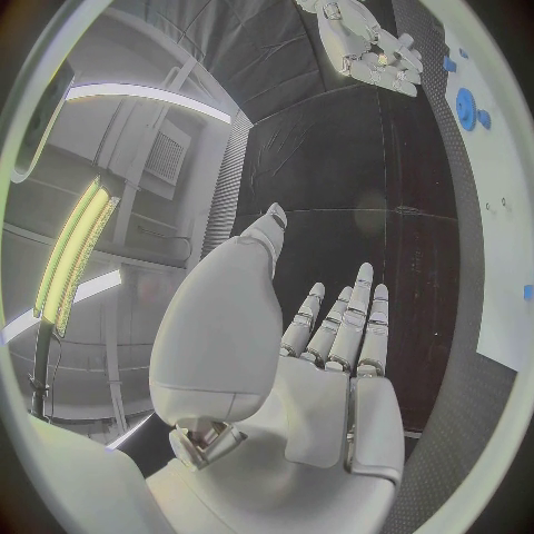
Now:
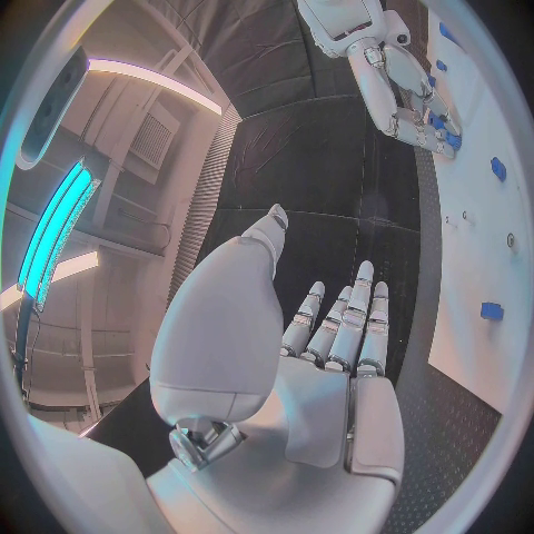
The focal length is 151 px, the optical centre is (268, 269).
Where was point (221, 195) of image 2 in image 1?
[240, 202]
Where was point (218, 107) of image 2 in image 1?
[227, 116]
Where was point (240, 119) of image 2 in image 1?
[252, 124]
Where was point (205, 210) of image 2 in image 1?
[224, 219]
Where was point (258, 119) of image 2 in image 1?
[270, 122]
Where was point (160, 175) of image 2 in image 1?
[177, 190]
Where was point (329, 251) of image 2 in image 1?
[358, 248]
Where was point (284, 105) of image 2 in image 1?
[294, 104]
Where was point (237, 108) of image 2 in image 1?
[247, 114]
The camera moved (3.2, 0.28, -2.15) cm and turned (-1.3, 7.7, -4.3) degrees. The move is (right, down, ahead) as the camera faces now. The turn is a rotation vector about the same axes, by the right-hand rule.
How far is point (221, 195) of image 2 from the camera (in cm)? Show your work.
Same point in image 1: (240, 202)
Lens distortion: too large to triangulate
Depth ≈ 104.4 cm
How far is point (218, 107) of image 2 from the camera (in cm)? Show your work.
Same point in image 1: (227, 116)
Lens distortion: too large to triangulate
Depth ≈ 129.3 cm
